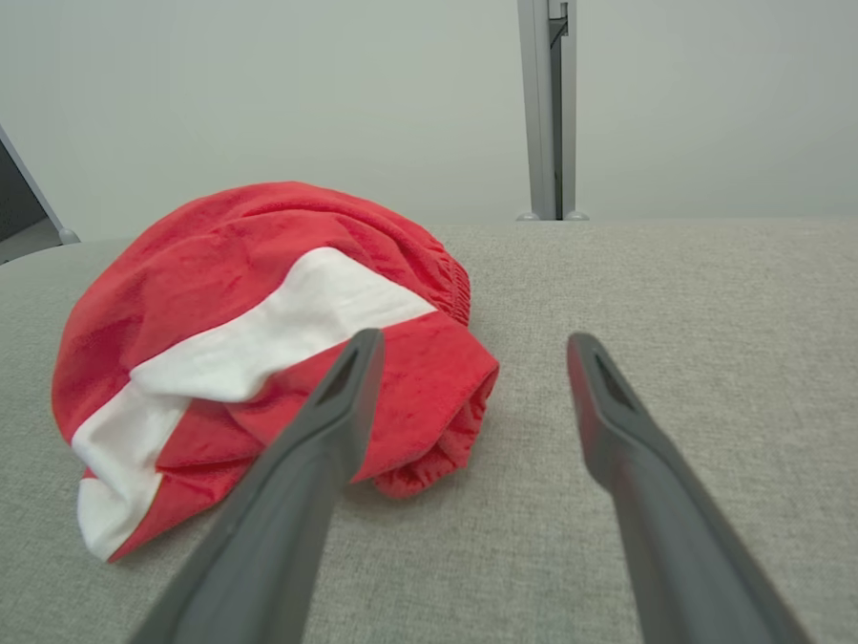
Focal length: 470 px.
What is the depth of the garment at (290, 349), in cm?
18.2
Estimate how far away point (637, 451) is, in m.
0.073
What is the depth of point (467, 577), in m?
0.150
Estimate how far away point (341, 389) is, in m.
0.089
